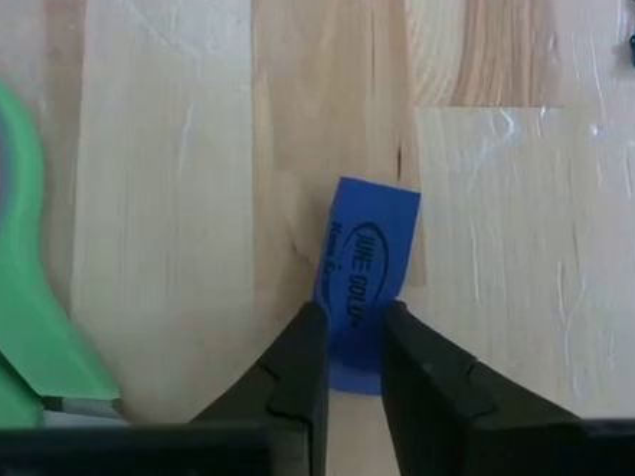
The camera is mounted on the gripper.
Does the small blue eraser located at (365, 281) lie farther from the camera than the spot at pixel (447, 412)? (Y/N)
Y
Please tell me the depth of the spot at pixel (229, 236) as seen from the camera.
That's 11.3 cm.
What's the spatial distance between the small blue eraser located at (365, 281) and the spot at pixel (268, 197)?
About 3.3 cm, straight-line.
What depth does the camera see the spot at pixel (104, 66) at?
About 11.8 cm.
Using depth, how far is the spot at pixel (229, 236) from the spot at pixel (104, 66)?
~5.4 cm
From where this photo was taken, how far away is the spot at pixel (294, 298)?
It's 11.2 cm away.
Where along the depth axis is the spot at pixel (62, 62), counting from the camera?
The camera is 11.7 cm from the spot at pixel (62, 62).
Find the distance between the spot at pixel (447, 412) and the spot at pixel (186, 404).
~6.4 cm
